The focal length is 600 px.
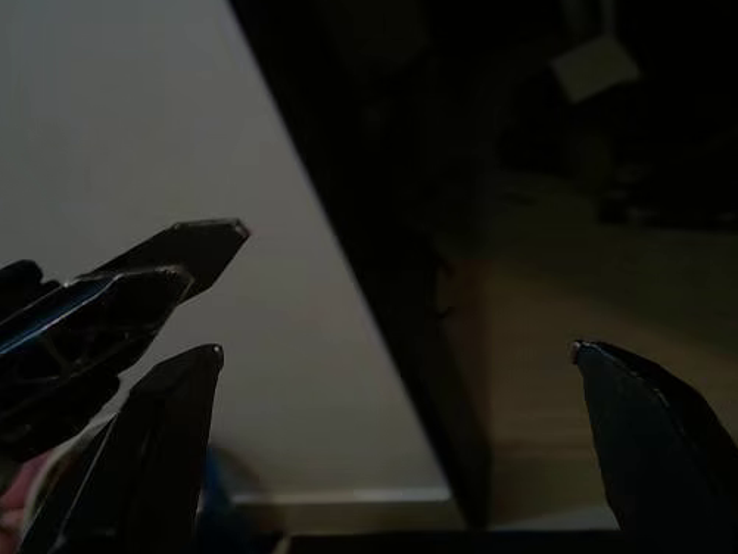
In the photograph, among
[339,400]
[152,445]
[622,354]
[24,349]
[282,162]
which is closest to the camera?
[152,445]

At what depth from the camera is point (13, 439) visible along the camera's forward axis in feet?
0.55

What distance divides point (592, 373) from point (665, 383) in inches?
0.75

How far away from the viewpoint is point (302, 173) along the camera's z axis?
0.69 m

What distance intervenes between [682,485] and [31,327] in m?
0.15

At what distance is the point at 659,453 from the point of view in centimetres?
8.5

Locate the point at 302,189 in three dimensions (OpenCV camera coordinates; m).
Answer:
(-0.079, -0.104, 0.706)

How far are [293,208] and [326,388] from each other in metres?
0.29

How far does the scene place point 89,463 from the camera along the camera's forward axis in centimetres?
7.5

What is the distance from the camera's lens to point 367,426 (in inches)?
35.38

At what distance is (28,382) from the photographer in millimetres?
157

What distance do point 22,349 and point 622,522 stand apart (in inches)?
5.60

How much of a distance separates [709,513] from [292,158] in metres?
0.65

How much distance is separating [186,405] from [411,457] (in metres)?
0.86

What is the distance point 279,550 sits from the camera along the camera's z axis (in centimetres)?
105.3

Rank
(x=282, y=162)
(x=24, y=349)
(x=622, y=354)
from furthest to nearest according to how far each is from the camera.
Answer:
1. (x=282, y=162)
2. (x=24, y=349)
3. (x=622, y=354)

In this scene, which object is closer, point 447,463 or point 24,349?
point 24,349

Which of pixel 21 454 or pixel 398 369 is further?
pixel 398 369

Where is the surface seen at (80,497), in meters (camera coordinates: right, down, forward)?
(-0.034, 0.026, 0.070)

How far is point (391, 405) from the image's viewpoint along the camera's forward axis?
0.87 metres

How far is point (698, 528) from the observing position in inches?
2.96

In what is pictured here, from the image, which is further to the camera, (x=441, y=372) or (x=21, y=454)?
(x=441, y=372)

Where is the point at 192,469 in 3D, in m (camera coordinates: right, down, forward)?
(-0.027, 0.029, 0.091)
